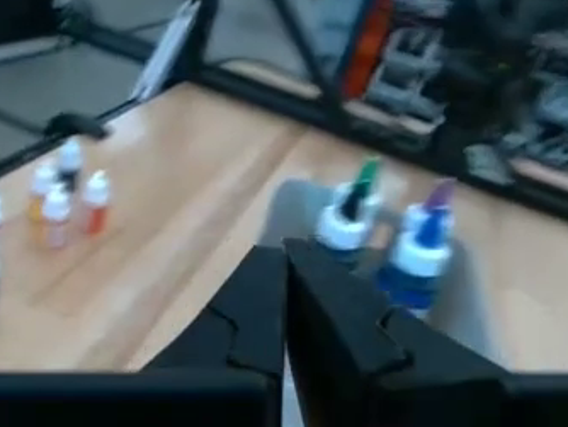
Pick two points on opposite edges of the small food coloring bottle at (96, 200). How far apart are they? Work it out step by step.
Real size ≈ 4.8 cm
Edge pixels: (96, 172), (96, 233)
Apparent size = 233 − 172 = 61 px
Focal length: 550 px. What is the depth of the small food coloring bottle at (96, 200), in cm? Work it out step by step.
Distance = focal length × real size ÷ apparent size = 550 × 4.8 ÷ 61 = 43.3 cm
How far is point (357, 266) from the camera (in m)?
0.341
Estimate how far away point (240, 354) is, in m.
0.061
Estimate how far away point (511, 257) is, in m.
0.542
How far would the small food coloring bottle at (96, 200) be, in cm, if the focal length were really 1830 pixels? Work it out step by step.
Distance = focal length × real size ÷ apparent size = 1830 × 4.8 ÷ 61 = 144.0 cm
